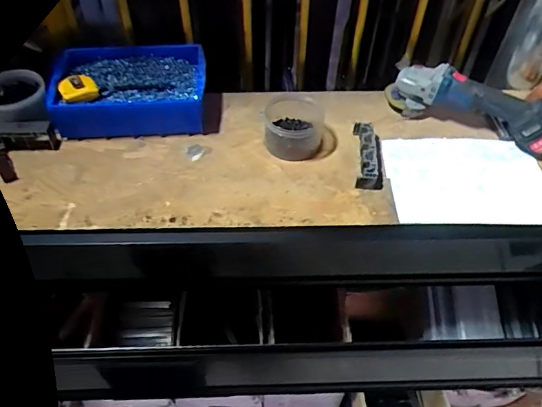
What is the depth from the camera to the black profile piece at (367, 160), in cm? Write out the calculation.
Edge pixels: (366, 122), (369, 190)
Actual size across the view ~ 13.1 cm
Size in the image = sqrt((369 - 366)**2 + (190 - 122)**2) = 68 px
Focal length ~ 480 px
Distance from the camera = focal length * actual size / size in the image = 480 * 13.1 / 68 = 92.5 cm
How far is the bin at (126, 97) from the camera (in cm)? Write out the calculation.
Edge pixels: (45, 94), (204, 88)
Actual size across the view ~ 32.7 cm
Size in the image = sqrt((204 - 45)**2 + (94 - 88)**2) = 159 px
Distance from the camera = focal length * actual size / size in the image = 480 * 32.7 / 159 = 98.7 cm
